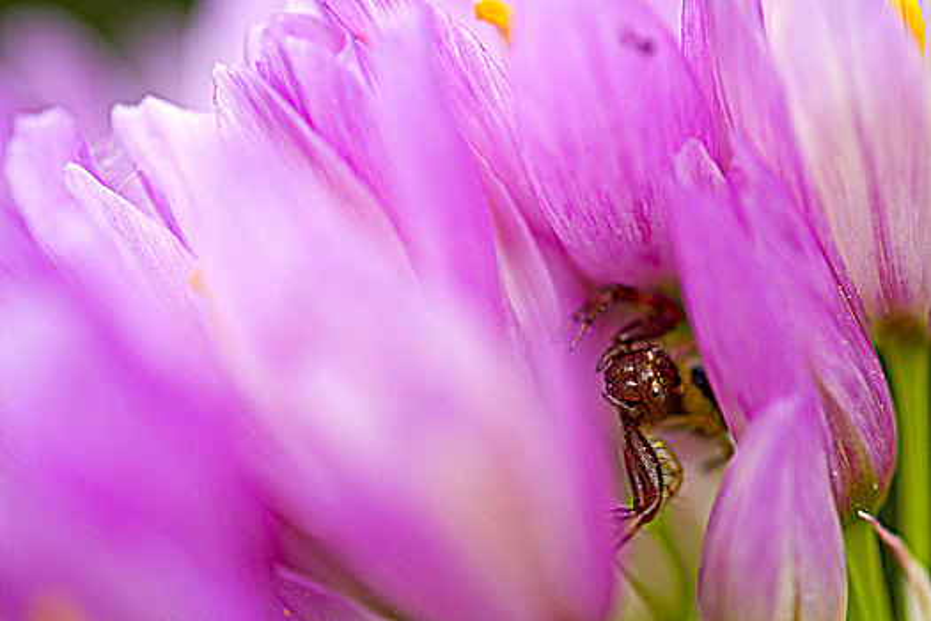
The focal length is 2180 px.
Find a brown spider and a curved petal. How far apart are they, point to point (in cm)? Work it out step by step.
Brown spider: at (646, 398), depth ≈ 6.8 cm
Curved petal: at (790, 332), depth ≈ 6.1 cm
Difference in the image plane ≈ 0.4 cm
Depth difference = 6.8 - 6.1 = 0.7 cm
Straight-line distance = √(difference in the image plane² + depth difference²) = √(0.4² + 0.7²) = 0.8 cm
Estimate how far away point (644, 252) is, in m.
0.07
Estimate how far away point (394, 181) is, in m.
0.06
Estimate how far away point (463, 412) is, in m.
0.06
